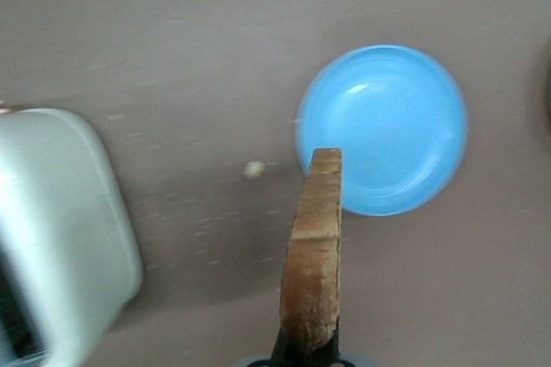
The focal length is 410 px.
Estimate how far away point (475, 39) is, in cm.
50.2
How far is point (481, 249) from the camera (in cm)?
56.4
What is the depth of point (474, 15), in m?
0.495
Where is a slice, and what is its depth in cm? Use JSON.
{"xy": [313, 252], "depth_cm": 15.0}
